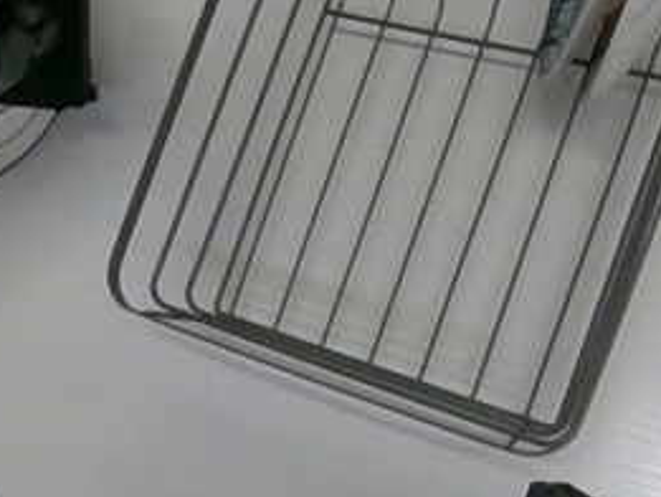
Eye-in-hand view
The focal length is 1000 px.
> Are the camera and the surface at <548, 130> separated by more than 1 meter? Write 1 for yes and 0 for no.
0
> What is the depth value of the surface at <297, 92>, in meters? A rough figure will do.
Looks like 0.63 meters.
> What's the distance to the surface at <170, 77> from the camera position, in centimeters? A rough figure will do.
Close to 66 centimeters.
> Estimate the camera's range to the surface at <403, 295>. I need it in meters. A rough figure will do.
Around 0.57 meters.
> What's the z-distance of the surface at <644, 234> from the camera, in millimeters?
About 533 millimeters from the camera.
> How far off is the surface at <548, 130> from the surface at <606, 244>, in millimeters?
~73 millimeters
